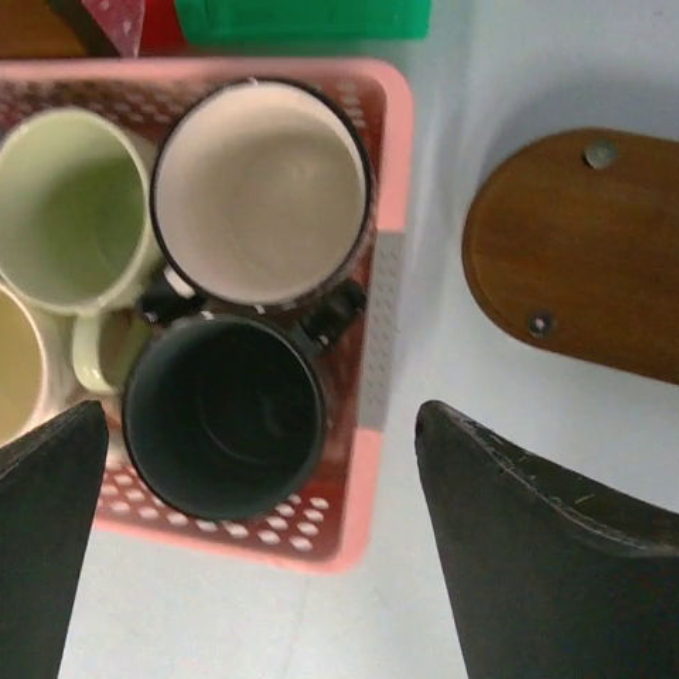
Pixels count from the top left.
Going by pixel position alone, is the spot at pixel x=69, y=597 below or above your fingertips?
below

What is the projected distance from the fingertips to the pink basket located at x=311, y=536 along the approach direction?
0.022 m

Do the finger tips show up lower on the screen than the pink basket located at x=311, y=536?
no

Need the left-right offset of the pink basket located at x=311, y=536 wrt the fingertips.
right: 0.023 m

